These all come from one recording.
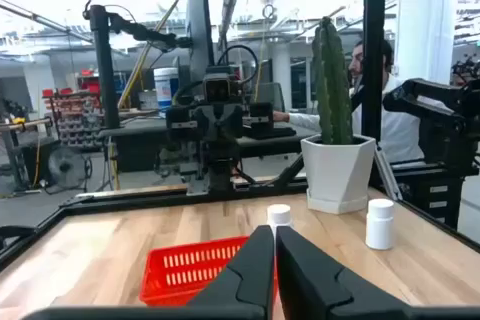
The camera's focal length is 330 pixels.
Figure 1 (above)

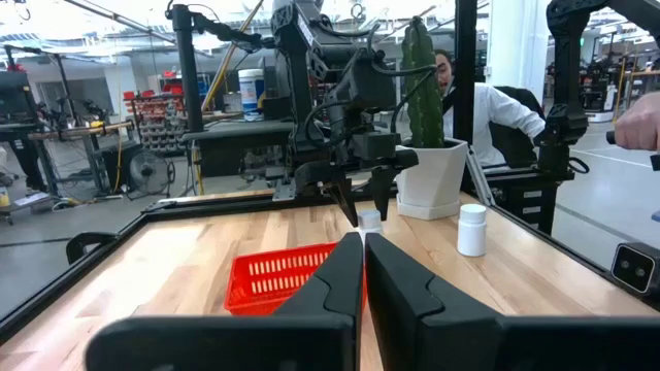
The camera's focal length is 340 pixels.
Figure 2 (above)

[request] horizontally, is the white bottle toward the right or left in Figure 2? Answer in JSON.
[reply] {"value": "right"}
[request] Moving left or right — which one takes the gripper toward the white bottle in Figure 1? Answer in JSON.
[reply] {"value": "right"}
